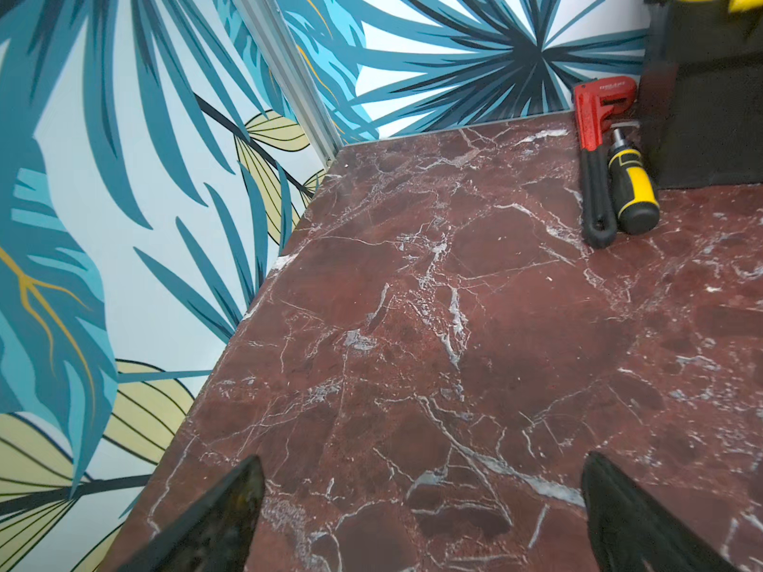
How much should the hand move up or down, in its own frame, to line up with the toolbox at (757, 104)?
9.3 centimetres up
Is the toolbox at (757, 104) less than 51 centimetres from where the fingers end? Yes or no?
yes
